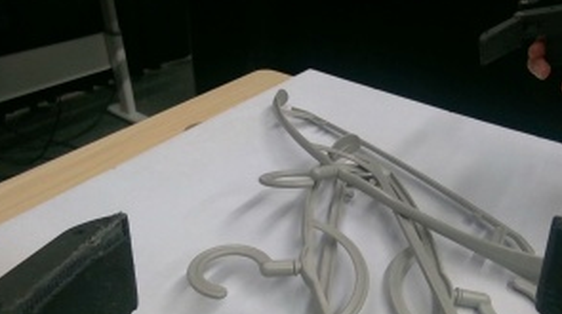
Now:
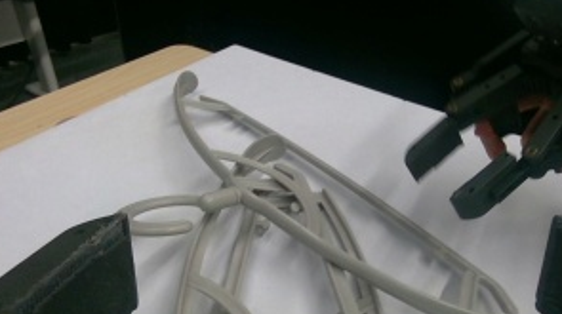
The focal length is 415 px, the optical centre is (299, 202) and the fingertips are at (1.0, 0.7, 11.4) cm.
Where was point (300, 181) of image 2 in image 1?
[374, 166]
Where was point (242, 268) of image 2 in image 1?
[338, 219]
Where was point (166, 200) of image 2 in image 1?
[288, 172]
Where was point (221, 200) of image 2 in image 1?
[326, 172]
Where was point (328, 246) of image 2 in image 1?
[401, 204]
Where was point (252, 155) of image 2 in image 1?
[338, 147]
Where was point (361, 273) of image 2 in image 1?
[424, 221]
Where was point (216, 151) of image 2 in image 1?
[313, 143]
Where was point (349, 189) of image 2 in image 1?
[409, 173]
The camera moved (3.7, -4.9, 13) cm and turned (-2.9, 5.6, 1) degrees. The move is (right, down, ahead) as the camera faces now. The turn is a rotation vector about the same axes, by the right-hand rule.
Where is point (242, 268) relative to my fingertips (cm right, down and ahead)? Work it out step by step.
Same point in image 1: (338, 219)
Lens distortion: small
Without the rotation = (338, 219) rotated by (2.9, -5.6, -1) degrees = (297, 198)
Disparity in y = 198 − 268 = -70 px
Pixels from centre = 198 − 202 = -4 px
Depth = (focal length × move down − pixels from centre × move ahead) / disparity = (415 × (-4.9) − (-4) × 13) / (-70) = (-2033.5 − (-52)) / (-70) = -1981.5 / (-70) = 28.3 cm
Right of the camera = (x − centre x) × depth / focal length = (242 − 299) × 28.3 / 415 = -3.9 cm
Down from the camera = (y − centre y) × depth / focal length = (268 − 202) × 28.3 / 415 = 4.5 cm
From the fingertips = (right, down, depth) − fingertips = (-3.9, 4.5, 28.3) − (1.0, 0.7, 11.4) = (-4.9, 3.8, 16.9) cm
If I closed now, would that point be between the fingertips? no
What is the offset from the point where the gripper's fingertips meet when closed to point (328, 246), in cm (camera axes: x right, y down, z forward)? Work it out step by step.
Same point in image 1: (401, 204)
Lens distortion: small
Without the rotation = (401, 204) rotated by (2.9, -5.6, -1) degrees = (359, 182)
Disparity in y = 182 − 246 = -64 px
Pixels from centre = 182 − 202 = -20 px
Depth = (focal length × move down − pixels from centre × move ahead) / disparity = (415 × (-4.9) − (-20) × 13) / (-64) = (-2033.5 − (-260)) / (-64) = -1773.5 / (-64) = 27.7 cm
Right of the camera = (x − centre x) × depth / focal length = (328 − 299) × 27.7 / 415 = 1.9 cm
Down from the camera = (y − centre y) × depth / focal length = (246 − 202) × 27.7 / 415 = 2.9 cm
From the fingertips = (right, down, depth) − fingertips = (1.9, 2.9, 27.7) − (1.0, 0.7, 11.4) = (0.9, 2.2, 16.3) cm
If I closed now, would that point be between the fingertips? no
